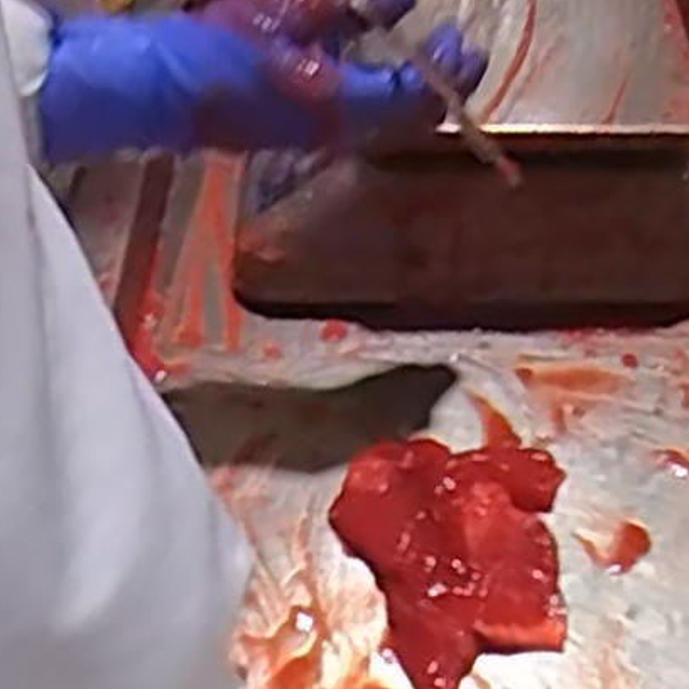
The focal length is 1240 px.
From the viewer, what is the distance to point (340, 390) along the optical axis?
0.687 meters

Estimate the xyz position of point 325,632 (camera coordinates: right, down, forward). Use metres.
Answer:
(-0.008, 0.131, 0.575)

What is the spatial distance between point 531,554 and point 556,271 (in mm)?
173

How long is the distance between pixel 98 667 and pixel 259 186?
0.475 m

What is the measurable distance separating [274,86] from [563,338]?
0.261 metres

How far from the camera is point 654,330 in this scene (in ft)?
2.305

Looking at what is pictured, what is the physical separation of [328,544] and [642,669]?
15.8 cm

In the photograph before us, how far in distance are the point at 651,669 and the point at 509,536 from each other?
0.290 feet

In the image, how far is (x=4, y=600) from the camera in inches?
10.43

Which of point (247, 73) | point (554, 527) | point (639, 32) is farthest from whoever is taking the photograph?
point (639, 32)

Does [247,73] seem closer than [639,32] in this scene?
Yes

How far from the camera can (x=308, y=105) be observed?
0.516 m

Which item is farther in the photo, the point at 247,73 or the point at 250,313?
the point at 250,313

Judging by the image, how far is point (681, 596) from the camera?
22.86 inches

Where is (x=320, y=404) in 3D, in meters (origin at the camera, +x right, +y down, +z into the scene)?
(-0.013, 0.033, 0.682)

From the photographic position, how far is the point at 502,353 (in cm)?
69.1

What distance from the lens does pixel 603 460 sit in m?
0.641

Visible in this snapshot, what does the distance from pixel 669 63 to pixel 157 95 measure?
29.6cm

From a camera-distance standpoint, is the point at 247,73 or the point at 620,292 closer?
the point at 247,73

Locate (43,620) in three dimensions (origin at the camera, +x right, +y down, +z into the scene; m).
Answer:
(-0.063, 0.058, 0.269)

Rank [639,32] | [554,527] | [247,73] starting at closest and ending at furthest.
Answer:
1. [247,73]
2. [554,527]
3. [639,32]

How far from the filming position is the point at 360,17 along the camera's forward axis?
0.512 meters

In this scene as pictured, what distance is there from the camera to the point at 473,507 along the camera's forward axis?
0.595 m
